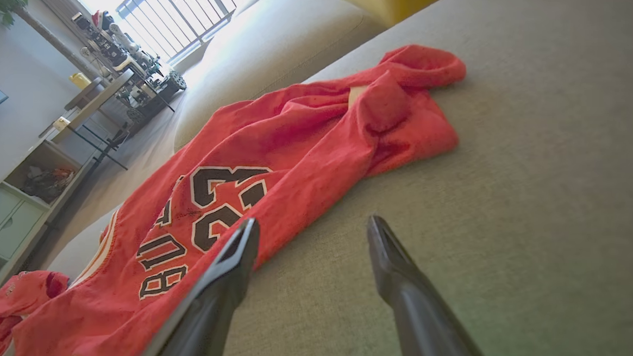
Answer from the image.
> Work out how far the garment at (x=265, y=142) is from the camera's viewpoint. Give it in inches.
10
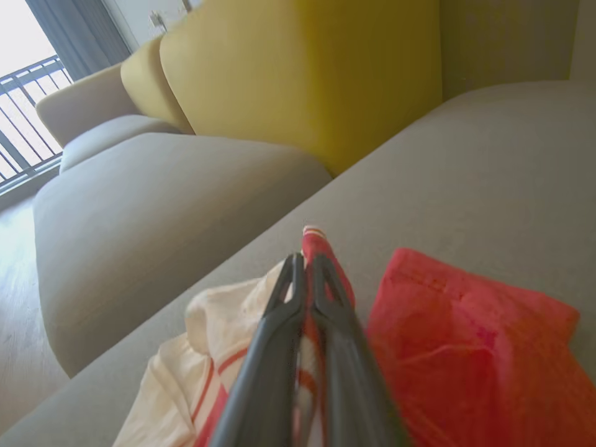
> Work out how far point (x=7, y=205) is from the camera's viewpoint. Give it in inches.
96
